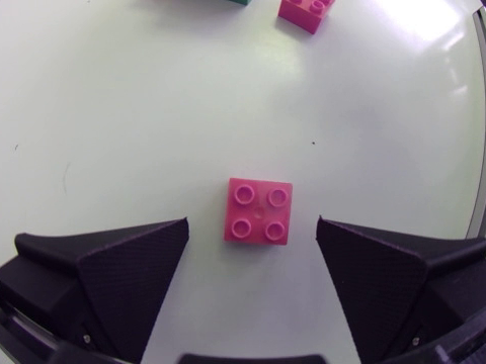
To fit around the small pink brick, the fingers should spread 3.1 cm.
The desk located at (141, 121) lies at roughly 12.9 cm from the camera.
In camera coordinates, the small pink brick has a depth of 10.8 cm.
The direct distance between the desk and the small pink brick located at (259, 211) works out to 8.9 cm.
